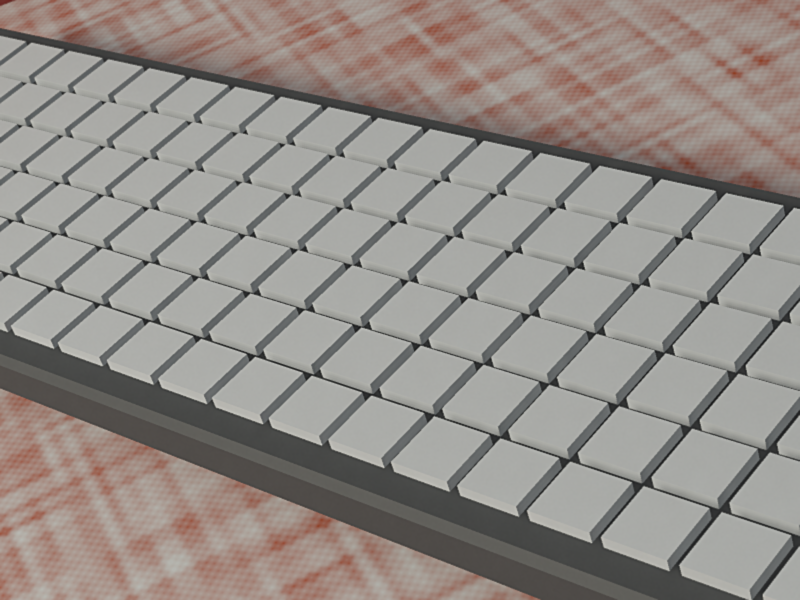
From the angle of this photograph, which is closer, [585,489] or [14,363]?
[585,489]

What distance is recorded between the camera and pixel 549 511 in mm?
417

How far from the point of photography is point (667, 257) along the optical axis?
0.47m

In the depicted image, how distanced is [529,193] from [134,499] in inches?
4.97

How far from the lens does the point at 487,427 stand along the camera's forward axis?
446 millimetres

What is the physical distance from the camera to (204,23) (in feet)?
2.20

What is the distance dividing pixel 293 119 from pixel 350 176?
4.0 cm

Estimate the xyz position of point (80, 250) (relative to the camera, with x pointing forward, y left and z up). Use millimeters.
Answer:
(546, 87, 13)

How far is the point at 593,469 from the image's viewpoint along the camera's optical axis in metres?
0.43

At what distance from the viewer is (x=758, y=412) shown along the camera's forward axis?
42.4 centimetres

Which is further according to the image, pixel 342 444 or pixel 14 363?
pixel 14 363

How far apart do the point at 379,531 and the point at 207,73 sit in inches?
8.42

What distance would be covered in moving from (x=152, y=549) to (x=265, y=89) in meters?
0.18

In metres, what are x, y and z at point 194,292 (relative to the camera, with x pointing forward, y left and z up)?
(0.515, 0.053, 0.002)

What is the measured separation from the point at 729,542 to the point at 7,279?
0.23 meters

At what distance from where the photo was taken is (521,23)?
616 mm

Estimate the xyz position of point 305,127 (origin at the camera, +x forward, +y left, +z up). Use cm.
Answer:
(56.6, 2.7, 4.9)

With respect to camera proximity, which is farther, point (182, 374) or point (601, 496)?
point (182, 374)

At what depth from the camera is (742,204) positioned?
1.588ft

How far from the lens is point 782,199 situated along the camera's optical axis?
487 mm

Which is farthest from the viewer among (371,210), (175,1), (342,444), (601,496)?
(175,1)

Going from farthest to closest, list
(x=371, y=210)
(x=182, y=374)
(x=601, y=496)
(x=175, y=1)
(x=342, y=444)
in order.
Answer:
(x=175, y=1), (x=371, y=210), (x=182, y=374), (x=342, y=444), (x=601, y=496)

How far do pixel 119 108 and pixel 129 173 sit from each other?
0.04 m
